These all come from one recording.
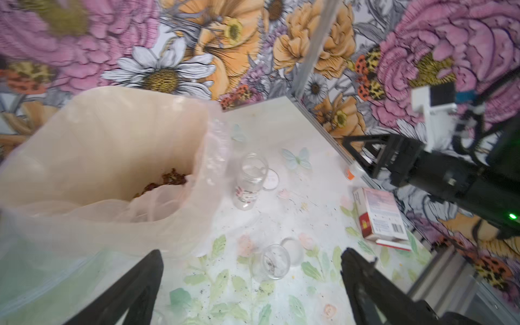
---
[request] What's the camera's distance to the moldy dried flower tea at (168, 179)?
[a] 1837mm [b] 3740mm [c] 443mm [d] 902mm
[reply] [c] 443mm
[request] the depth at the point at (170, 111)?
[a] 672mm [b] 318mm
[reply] [b] 318mm
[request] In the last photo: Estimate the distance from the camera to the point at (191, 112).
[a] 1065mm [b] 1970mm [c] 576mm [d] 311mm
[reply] [d] 311mm
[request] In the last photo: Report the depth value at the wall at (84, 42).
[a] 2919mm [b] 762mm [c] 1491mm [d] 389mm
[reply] [d] 389mm
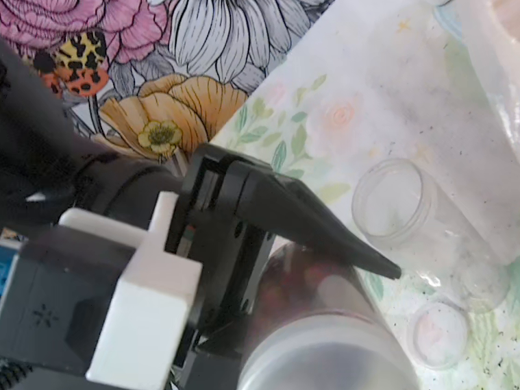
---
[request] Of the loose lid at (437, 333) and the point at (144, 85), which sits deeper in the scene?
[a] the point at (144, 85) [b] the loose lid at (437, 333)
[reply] [a] the point at (144, 85)
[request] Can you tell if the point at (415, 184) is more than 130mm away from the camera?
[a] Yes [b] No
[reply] [a] Yes
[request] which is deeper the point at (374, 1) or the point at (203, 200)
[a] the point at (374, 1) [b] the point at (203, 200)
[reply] [a] the point at (374, 1)
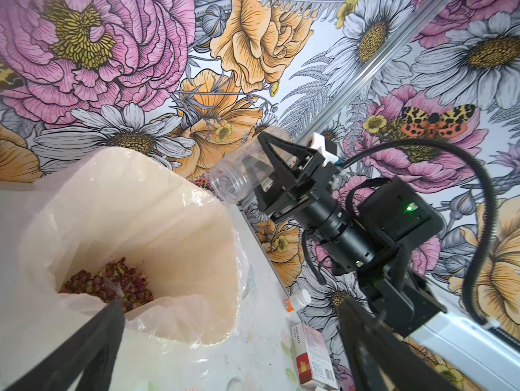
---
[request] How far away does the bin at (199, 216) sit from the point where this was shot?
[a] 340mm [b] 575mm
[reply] [a] 340mm
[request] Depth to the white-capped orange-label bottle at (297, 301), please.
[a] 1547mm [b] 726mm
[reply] [b] 726mm
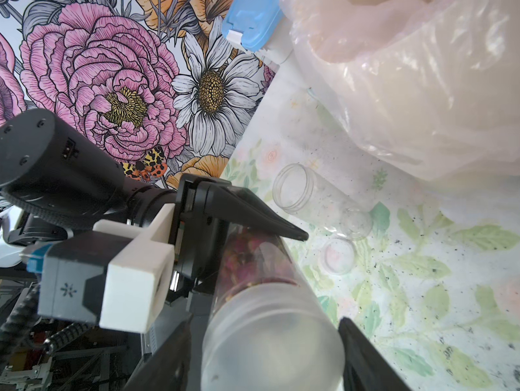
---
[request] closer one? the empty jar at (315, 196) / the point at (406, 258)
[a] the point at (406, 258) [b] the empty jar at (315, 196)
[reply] [b] the empty jar at (315, 196)
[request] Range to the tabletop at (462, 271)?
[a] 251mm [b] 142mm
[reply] [a] 251mm
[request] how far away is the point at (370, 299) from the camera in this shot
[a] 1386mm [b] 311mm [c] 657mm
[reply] [b] 311mm
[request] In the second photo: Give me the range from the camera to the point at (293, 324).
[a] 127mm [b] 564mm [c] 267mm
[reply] [a] 127mm
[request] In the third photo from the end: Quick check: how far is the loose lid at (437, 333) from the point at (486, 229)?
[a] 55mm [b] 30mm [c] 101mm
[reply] [c] 101mm
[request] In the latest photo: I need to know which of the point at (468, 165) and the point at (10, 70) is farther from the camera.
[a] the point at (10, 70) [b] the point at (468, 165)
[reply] [a] the point at (10, 70)
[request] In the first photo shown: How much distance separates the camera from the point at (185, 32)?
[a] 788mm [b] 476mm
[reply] [b] 476mm
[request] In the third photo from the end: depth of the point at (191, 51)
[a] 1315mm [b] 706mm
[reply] [b] 706mm
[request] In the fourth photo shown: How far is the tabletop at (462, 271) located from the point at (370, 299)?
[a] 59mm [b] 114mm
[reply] [b] 114mm
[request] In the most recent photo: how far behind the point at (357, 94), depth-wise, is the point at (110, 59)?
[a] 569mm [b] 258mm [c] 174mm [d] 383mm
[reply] [d] 383mm
